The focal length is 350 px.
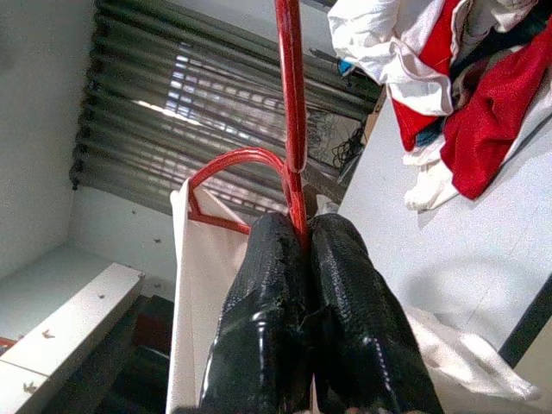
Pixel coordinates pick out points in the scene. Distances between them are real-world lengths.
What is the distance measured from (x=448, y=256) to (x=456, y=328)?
0.253ft

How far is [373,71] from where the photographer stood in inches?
15.57

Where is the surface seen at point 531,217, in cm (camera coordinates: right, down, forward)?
(18.8, 1.0, 25.2)

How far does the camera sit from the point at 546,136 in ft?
0.873

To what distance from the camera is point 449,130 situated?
390 millimetres

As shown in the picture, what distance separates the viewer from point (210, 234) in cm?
17.7

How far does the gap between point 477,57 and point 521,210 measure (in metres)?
0.166

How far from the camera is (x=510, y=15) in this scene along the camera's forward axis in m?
0.276

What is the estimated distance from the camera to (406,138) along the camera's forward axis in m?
0.482

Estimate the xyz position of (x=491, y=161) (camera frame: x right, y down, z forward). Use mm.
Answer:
(192, -37, 306)

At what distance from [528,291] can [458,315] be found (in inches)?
2.83

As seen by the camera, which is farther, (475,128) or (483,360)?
(475,128)

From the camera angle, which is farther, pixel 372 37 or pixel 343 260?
pixel 372 37

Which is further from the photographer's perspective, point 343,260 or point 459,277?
point 459,277

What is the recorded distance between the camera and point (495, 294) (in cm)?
25.8

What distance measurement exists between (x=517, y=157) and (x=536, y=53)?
81 mm

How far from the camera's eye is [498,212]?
11.37 inches
